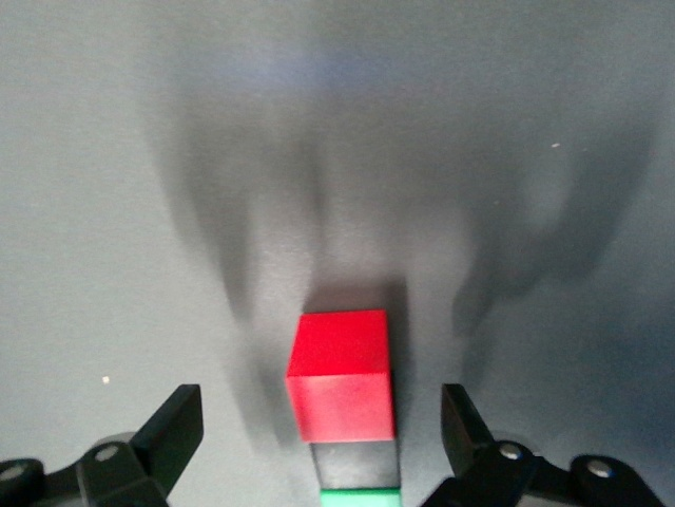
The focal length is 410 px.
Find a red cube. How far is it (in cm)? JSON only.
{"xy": [339, 375], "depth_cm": 13.5}
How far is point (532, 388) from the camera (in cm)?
18.0
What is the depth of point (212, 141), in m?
0.14
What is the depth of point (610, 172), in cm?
13.3
